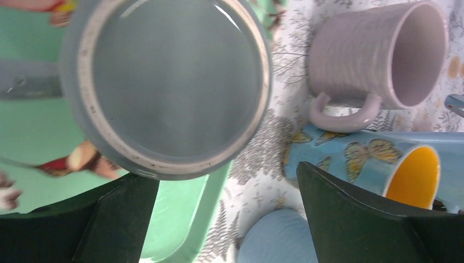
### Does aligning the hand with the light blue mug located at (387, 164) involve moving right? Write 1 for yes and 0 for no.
1

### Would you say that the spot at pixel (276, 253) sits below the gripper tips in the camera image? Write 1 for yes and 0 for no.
1.

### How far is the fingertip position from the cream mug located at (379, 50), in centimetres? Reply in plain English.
Approximately 15.3 centimetres.

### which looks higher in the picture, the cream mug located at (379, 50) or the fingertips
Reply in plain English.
The cream mug located at (379, 50) is higher in the picture.

